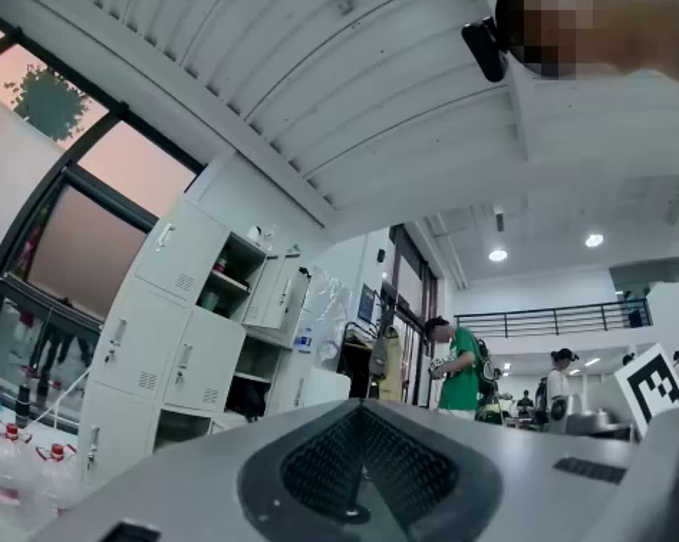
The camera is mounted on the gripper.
* **camera-to-spot at pixel column 234, row 336 distance:** 3.2 feet
* **the spot at pixel column 267, row 240 distance from lens:** 4.3 feet
* **estimated 3D distance, the spot at pixel column 437, row 426 to the spot at pixel column 497, row 303:** 22.7 feet
* **distance from camera to the spot at pixel column 164, row 339:** 2.4 feet
* **farther from lens, the spot at pixel column 551, row 286 or the spot at pixel column 437, row 426:** the spot at pixel column 551, row 286
* **the spot at pixel column 405, row 121 depth:** 4.5 feet
